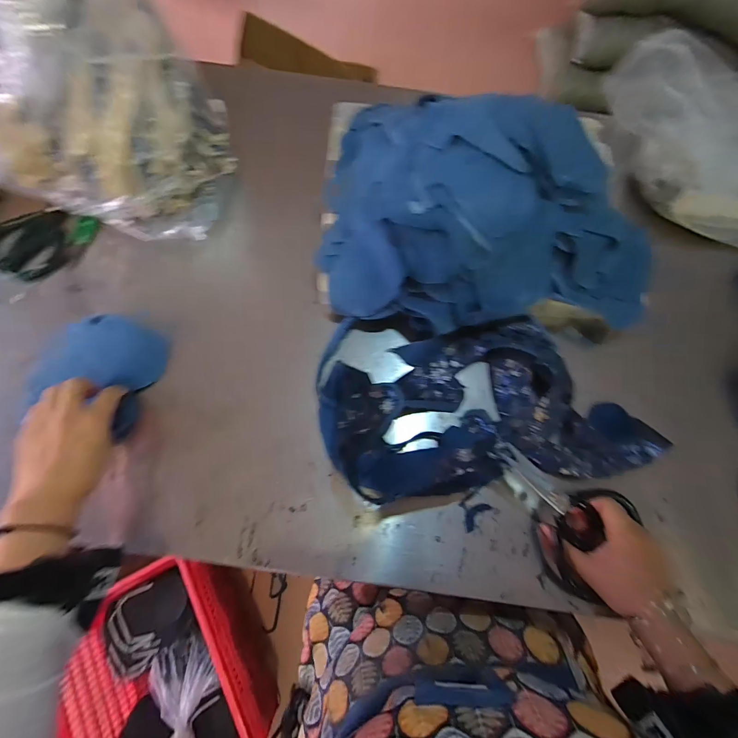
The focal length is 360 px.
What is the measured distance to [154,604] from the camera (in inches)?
36.73

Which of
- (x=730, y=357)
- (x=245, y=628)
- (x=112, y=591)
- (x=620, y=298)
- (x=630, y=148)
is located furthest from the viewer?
(x=245, y=628)

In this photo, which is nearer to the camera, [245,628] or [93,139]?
[93,139]

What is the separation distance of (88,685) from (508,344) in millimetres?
1269

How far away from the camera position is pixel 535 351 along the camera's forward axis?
0.448 meters

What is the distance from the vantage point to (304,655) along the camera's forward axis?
49.5cm

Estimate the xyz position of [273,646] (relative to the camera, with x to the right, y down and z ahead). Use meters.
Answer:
(-0.279, 0.814, 1.042)

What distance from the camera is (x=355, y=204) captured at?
475mm

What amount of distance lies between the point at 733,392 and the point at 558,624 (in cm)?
41.5

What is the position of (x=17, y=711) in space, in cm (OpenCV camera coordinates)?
(-24.8, 24.2, 25.1)

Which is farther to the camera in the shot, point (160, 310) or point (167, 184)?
point (160, 310)

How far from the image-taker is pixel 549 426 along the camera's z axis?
435 millimetres

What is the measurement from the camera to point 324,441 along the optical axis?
0.431 m

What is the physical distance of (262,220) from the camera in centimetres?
64.0

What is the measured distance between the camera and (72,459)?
0.345 metres

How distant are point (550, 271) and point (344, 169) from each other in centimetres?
32.2

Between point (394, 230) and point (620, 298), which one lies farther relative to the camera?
point (620, 298)

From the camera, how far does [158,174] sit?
0.481 meters

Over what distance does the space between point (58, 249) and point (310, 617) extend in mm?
643

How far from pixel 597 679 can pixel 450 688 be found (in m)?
0.287

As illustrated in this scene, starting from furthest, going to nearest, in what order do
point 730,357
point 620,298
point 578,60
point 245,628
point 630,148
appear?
point 578,60, point 245,628, point 630,148, point 730,357, point 620,298

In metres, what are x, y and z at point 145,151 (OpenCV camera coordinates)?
(-0.290, -0.282, 0.461)

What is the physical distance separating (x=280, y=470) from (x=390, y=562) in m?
0.161
